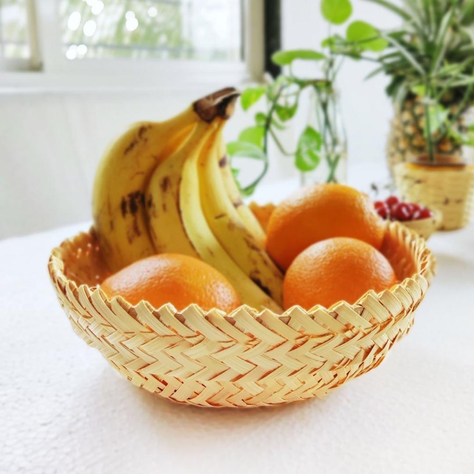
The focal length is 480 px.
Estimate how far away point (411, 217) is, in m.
0.66
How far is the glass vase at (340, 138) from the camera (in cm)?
87.8
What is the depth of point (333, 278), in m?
0.39
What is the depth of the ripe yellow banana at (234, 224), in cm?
53.6
